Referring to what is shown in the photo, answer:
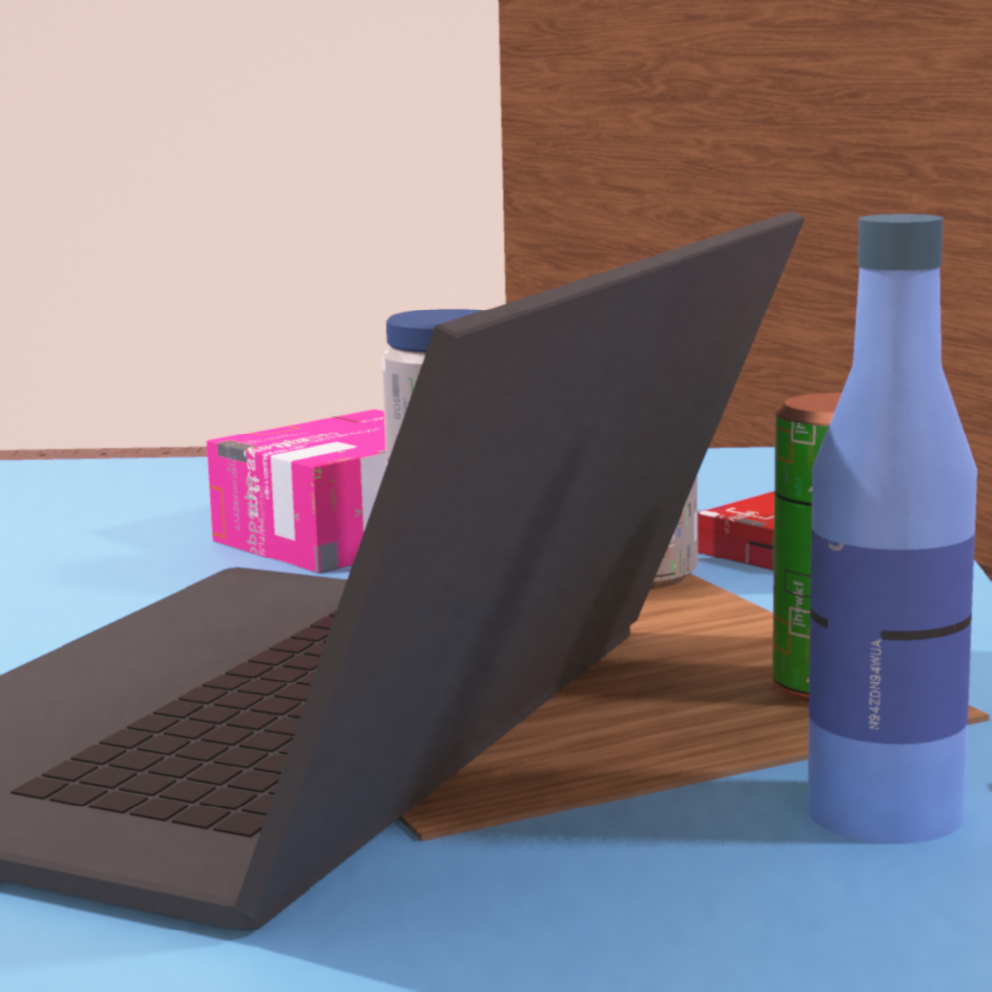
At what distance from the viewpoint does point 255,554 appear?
44.63 inches

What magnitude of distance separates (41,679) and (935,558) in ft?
1.38

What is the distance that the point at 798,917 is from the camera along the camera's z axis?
2.152 feet

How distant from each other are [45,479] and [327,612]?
1.469ft

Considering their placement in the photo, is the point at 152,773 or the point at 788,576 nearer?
the point at 152,773

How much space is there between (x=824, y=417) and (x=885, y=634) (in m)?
0.15

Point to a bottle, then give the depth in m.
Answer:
(893, 561), 0.686 m

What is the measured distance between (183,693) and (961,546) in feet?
1.17

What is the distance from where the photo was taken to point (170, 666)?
0.89m

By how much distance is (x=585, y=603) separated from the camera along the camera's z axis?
0.85 m

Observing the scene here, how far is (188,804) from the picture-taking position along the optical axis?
28.68 inches

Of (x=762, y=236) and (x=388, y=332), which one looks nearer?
(x=762, y=236)

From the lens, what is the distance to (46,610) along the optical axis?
3.385 feet

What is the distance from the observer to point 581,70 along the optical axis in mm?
5375

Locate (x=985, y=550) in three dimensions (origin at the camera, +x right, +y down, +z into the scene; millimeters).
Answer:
(1068, 118, 4129)

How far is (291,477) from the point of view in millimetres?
1090

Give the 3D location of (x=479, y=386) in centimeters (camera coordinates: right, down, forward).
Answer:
(-0.5, -3.4, 59.5)

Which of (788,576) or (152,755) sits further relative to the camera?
(788,576)
